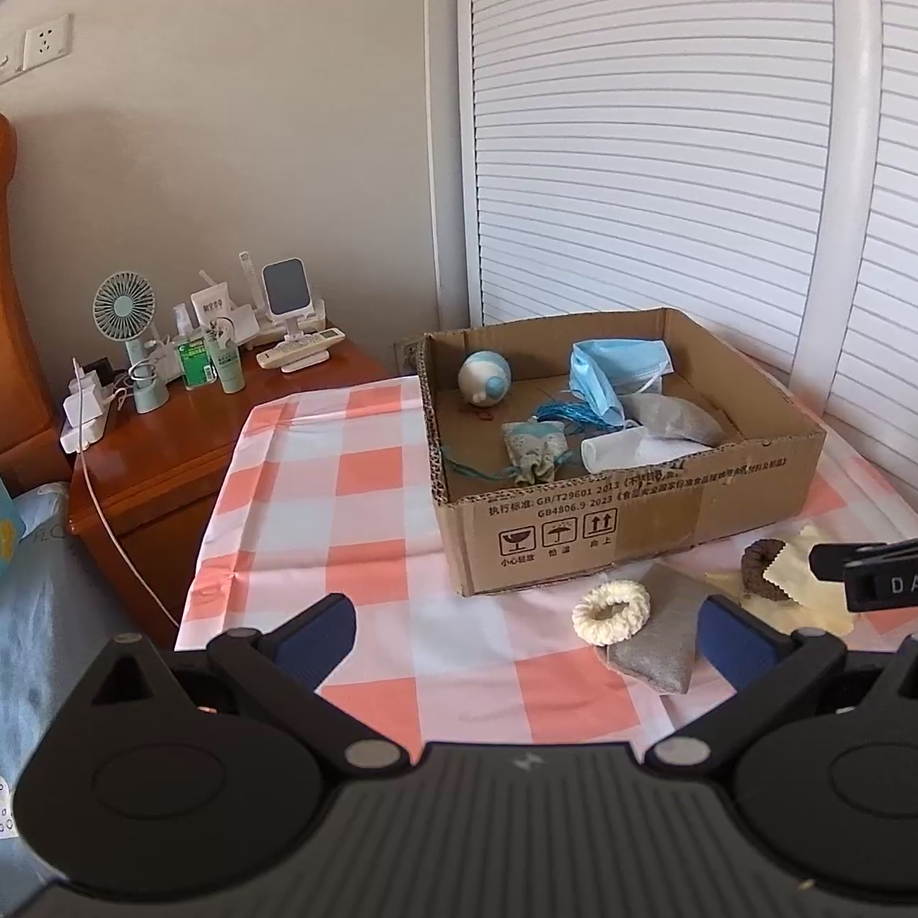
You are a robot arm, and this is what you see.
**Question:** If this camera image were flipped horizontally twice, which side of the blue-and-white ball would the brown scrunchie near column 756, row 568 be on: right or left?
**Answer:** Right

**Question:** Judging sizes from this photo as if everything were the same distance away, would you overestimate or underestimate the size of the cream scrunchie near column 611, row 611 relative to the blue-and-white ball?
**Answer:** Overestimate

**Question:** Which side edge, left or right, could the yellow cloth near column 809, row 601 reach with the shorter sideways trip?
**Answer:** Right

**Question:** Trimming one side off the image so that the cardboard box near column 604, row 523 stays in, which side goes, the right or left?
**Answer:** Left

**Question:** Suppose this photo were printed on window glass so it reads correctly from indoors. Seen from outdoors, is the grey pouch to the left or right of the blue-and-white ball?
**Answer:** Left

